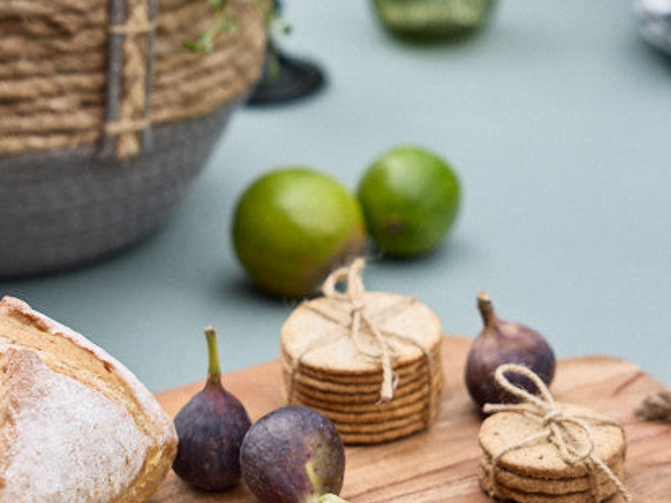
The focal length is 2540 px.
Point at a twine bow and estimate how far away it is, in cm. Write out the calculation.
Pixel: (551, 422)
Opposite edges: (493, 374), (629, 494)
Span in the image = sqrt((629 - 493)**2 + (494 - 374)**2) = 181 px
True span ~ 7.0 cm
Distance = focal length * true span / span in the image = 2540 * 7.0 / 181 = 98.2 cm
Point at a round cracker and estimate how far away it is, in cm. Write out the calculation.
Pixel: (336, 341)
Opposite edges: (279, 338), (441, 326)
Span in the image = sqrt((441 - 279)**2 + (338 - 326)**2) = 162 px
True span ~ 6.6 cm
Distance = focal length * true span / span in the image = 2540 * 6.6 / 162 = 103.5 cm
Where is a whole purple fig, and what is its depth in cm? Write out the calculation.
Pixel: (211, 430)
Opposite edges: (208, 490), (214, 330)
Span in the image = sqrt((214 - 208)**2 + (490 - 330)**2) = 160 px
True span ~ 6.2 cm
Distance = focal length * true span / span in the image = 2540 * 6.2 / 160 = 98.4 cm
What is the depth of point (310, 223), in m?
1.152
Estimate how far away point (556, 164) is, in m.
1.331
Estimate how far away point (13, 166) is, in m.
1.111
